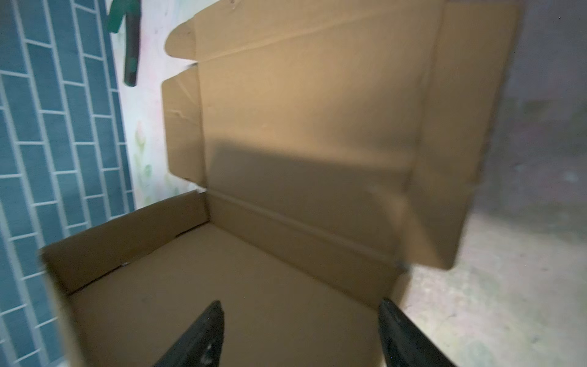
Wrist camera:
range to the point at (85,183) = 21 in
the point at (170,70) z distance from camera = 13 in
the point at (113,77) depth estimate = 21 in
more distant: the point at (345,38) or the point at (69,18) = the point at (69,18)
depth reading for the point at (169,46) = 12 in
depth of the point at (528,240) = 5 in
